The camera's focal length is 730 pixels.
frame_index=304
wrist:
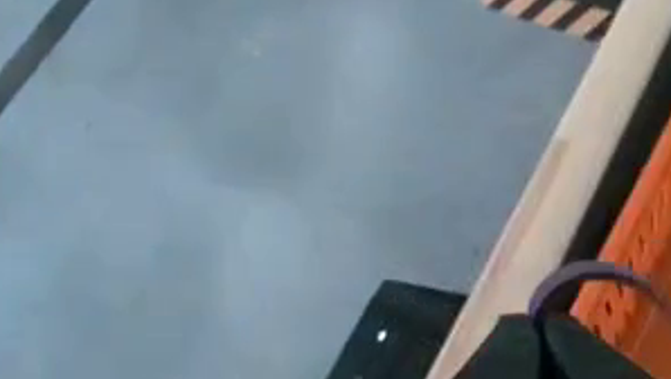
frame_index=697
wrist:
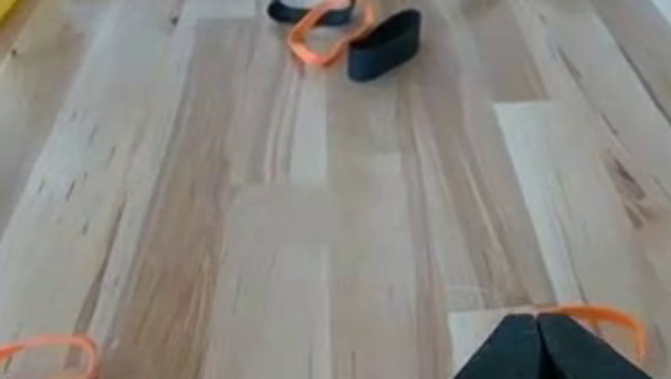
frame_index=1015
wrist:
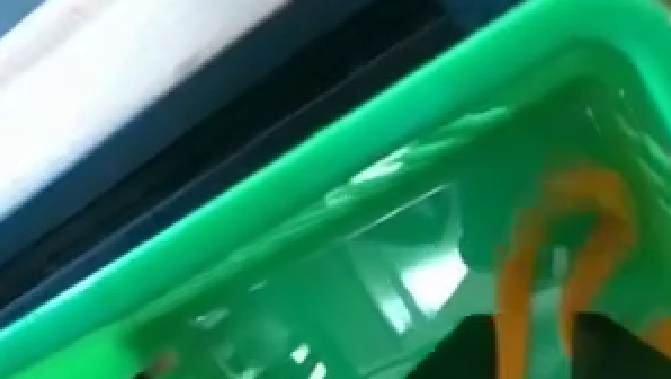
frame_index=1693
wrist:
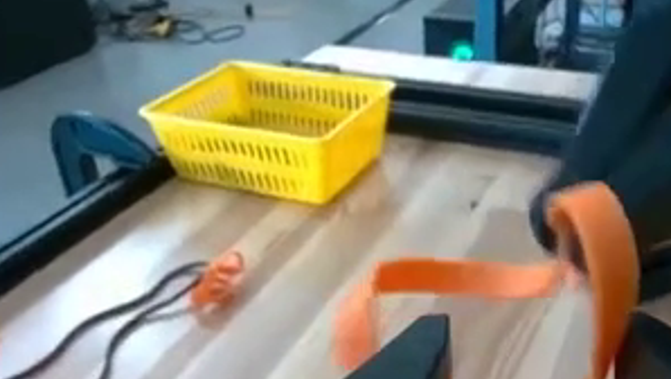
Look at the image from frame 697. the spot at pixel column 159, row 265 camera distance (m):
0.31
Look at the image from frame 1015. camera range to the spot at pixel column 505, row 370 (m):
0.12
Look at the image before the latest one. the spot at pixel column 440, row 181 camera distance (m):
0.12
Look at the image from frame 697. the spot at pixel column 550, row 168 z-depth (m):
0.34
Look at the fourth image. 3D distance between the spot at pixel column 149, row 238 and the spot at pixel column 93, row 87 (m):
2.99
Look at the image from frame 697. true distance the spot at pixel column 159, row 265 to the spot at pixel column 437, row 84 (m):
0.18
